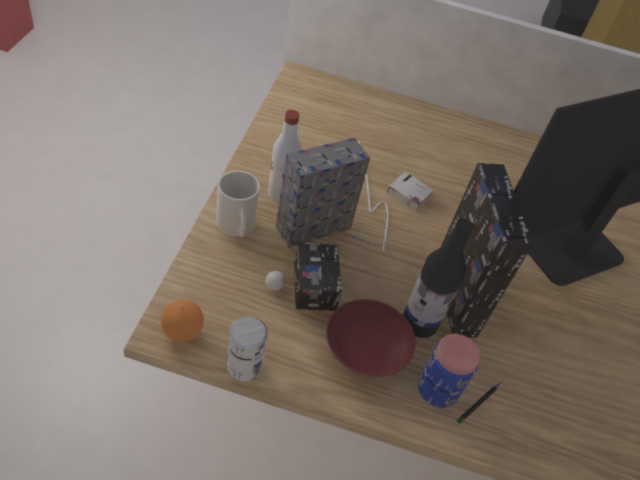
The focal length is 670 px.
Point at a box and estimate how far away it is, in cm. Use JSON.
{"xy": [410, 191], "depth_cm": 158.7}
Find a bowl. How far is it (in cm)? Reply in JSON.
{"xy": [370, 338], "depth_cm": 132.9}
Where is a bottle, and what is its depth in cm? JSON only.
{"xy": [280, 150], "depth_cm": 143.1}
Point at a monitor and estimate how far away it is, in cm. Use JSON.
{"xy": [581, 185], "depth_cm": 134.7}
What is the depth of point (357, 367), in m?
1.276
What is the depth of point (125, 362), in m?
1.967
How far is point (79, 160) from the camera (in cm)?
246.2
